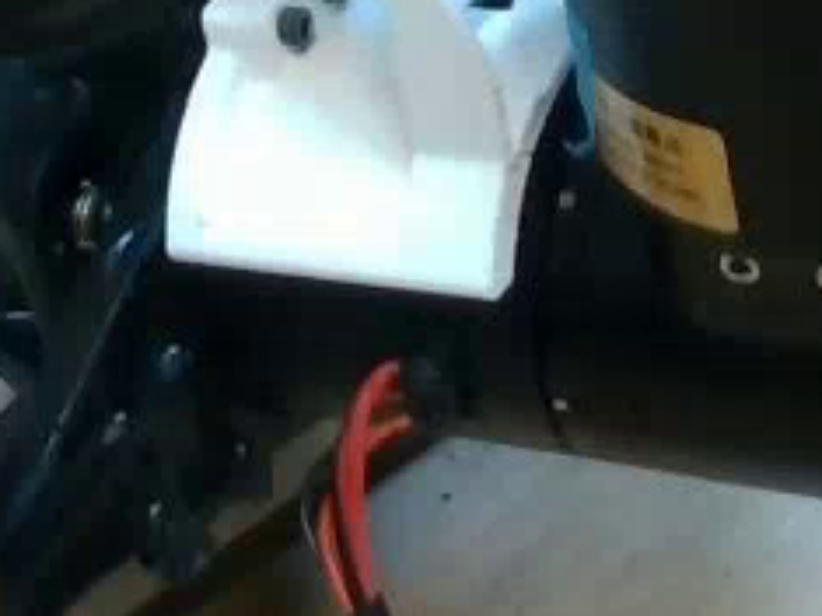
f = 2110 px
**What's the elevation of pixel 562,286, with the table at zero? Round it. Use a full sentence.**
Relative to the table, the height of pixel 562,286 is 16 centimeters.

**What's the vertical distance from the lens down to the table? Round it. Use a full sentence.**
The camera is 34 centimeters above the table.

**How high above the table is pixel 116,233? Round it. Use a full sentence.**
Pixel 116,233 is 15 centimeters above the table.

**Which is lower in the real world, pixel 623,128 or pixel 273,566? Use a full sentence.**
The one that's lower is pixel 273,566.

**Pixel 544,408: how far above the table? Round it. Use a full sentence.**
Relative to the table, the height of pixel 544,408 is 14 centimeters.

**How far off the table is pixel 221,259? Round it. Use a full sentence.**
Relative to the table, the height of pixel 221,259 is 16 centimeters.

